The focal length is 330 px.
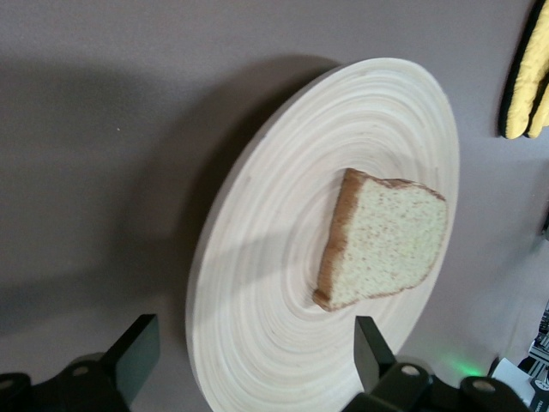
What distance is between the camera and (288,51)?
0.218 m

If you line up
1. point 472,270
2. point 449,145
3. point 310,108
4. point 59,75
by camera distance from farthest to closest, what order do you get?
point 472,270 > point 449,145 > point 310,108 > point 59,75

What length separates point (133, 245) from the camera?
0.186 meters

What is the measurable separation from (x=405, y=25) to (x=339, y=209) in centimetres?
17.4

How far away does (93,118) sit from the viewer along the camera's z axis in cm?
15.6

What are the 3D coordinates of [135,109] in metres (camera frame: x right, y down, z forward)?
(-0.071, -0.051, 0.167)

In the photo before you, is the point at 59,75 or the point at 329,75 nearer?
the point at 59,75

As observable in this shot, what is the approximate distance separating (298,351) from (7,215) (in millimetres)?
223

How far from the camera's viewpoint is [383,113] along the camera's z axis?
0.251m

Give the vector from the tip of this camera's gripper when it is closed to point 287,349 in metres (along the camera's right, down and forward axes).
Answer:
(0.019, 0.051, 0.104)

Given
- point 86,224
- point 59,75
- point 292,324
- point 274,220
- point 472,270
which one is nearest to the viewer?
point 59,75

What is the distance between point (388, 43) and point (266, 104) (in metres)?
0.140

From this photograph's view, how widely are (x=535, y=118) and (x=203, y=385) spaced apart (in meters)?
0.616

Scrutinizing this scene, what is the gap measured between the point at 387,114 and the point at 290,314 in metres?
0.174

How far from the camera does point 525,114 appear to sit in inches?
19.84

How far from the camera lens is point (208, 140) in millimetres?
198

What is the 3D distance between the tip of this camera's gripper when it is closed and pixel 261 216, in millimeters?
69

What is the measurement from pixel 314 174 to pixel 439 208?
15.8cm

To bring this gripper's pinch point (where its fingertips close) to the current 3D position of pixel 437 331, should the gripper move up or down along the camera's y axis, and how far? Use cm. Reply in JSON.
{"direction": "down", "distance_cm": 14.9}

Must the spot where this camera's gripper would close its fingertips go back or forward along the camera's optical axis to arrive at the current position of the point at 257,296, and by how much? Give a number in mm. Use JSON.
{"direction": "forward", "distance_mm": 66}

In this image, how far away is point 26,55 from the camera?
0.135 m

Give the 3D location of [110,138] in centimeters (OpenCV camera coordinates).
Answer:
(-8.3, -3.5, 16.3)

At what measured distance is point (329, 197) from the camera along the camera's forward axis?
0.260 meters

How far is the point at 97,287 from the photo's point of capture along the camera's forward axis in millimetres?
179

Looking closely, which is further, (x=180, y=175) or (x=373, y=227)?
(x=373, y=227)

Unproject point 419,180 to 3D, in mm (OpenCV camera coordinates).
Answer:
(137, -28, 319)

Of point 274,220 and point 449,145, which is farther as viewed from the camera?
point 449,145
